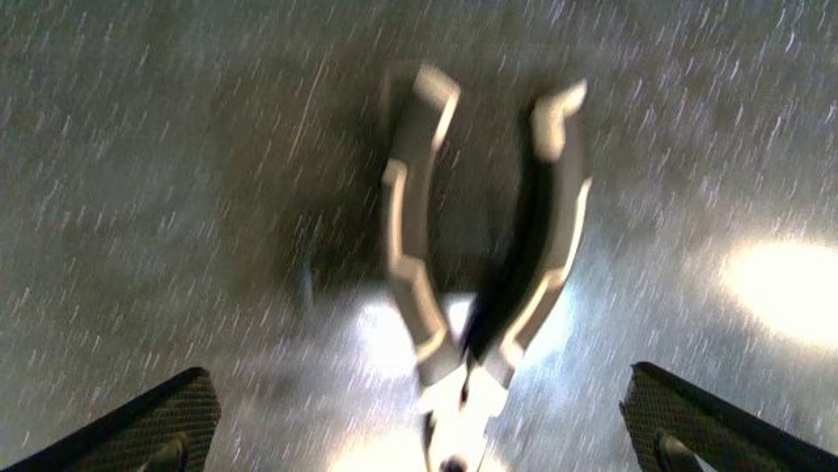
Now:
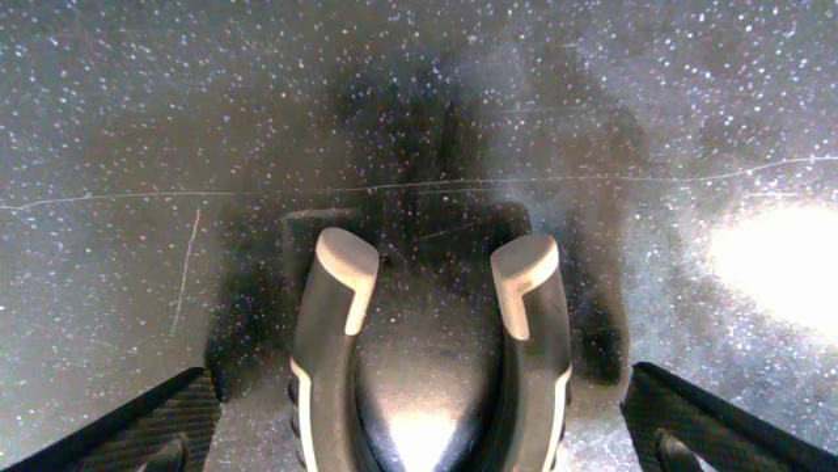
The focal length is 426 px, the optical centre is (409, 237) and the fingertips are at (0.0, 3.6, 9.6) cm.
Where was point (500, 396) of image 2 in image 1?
[535, 216]
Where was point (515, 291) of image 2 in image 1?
[554, 117]
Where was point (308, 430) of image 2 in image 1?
[400, 213]
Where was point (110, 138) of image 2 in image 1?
out of view
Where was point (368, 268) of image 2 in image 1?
[453, 94]
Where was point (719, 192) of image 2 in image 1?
[699, 67]
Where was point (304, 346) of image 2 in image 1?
[403, 145]
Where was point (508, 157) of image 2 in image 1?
[552, 27]
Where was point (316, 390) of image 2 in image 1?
[411, 177]
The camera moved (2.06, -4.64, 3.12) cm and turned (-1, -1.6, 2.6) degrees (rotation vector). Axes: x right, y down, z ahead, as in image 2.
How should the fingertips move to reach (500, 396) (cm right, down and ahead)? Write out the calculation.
In image 1: (535, 216)
Lens distortion: small
With the camera's turn undone = (535, 216) rotated by (1, 1.6, -2.6) degrees = (547, 202)
Shift in y = 202 - 396 = -194 px
Pixels from centre = 202 - 237 = -35 px
Depth = (focal length × move down - pixels from centre × move ahead) / shift = (426 × (-4.64) - (-35) × 3.12) / (-194) = (-1976.64 - (-109.2)) / (-194) = -1867.44 / (-194) = 9.6 cm
Right of the camera = (x - centre x) × depth / focal length = (500 - 409) × 9.6 / 426 = 2.1 cm
Down from the camera = (y - centre y) × depth / focal length = (396 - 237) × 9.6 / 426 = 3.6 cm
Offset = (right, down, depth) - fingertips = (2.1, 3.6, 9.6) - (0.0, 3.6, 9.6) = (2.1, 0.0, 0.0) cm
Between the fingers? maybe
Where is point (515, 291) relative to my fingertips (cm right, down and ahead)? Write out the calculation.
In image 1: (554, 117)
Lens distortion: small
With the camera's turn undone = (554, 117) rotated by (1, 1.6, -2.6) degrees = (562, 101)
Shift in y = 101 - 291 = -190 px
Pixels from centre = 101 - 237 = -136 px
Depth = (focal length × move down - pixels from centre × move ahead) / shift = (426 × (-4.64) - (-136) × 3.12) / (-190) = (-1976.64 - (-424.32)) / (-190) = -1552.32 / (-190) = 8.2 cm
Right of the camera = (x - centre x) × depth / focal length = (515 - 409) × 8.2 / 426 = 2.0 cm
Down from the camera = (y - centre y) × depth / focal length = (291 - 237) × 8.2 / 426 = 1.0 cm
Offset = (right, down, depth) - fingertips = (2.0, 1.0, 8.2) - (0.0, 3.6, 9.6) = (2.0, -2.6, -1.4) cm
Between the fingers? no
